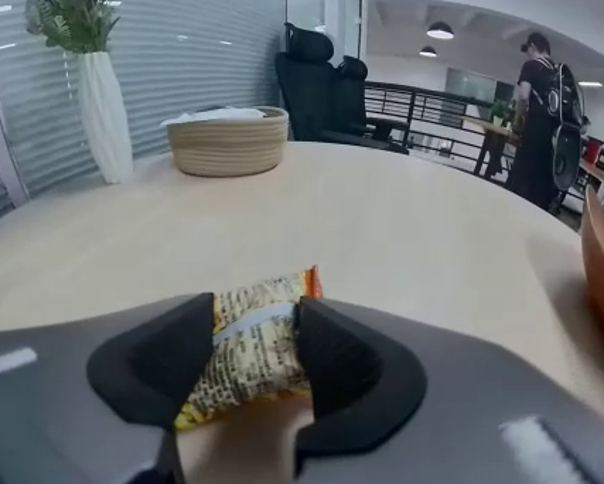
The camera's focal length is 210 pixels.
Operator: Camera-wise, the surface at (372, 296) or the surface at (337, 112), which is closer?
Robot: surface at (372, 296)
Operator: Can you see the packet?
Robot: yes
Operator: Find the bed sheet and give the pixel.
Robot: not visible
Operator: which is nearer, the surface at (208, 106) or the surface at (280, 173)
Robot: surface at (280, 173)
